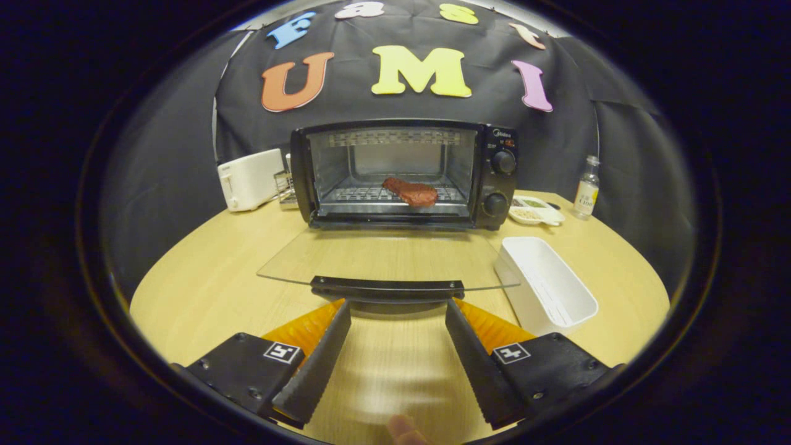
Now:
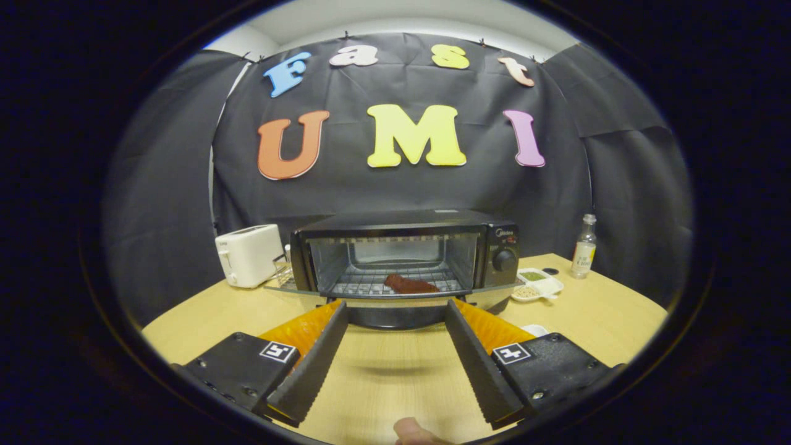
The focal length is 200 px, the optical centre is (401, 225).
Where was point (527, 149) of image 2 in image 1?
[534, 94]
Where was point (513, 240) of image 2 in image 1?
[511, 143]
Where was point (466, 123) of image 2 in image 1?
[473, 65]
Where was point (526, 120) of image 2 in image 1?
[535, 71]
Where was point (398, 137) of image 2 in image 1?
[403, 70]
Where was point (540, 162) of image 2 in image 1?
[547, 107]
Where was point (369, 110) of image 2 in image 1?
[375, 49]
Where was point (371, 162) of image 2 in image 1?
[375, 89]
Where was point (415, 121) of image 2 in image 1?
[421, 58]
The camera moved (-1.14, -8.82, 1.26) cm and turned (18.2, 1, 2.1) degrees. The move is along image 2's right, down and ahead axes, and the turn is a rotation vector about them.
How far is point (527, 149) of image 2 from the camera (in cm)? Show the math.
In image 1: (534, 94)
Lens distortion: too large to triangulate
Depth ≈ 65.3 cm
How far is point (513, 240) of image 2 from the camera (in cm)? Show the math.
In image 1: (511, 143)
Lens distortion: too large to triangulate
Depth ≈ 25.6 cm
